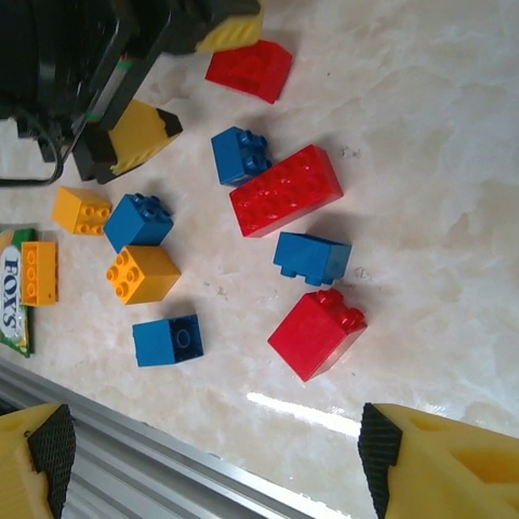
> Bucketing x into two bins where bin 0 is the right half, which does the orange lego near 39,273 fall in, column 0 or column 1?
column 1
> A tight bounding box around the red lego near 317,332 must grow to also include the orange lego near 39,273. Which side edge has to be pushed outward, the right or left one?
left
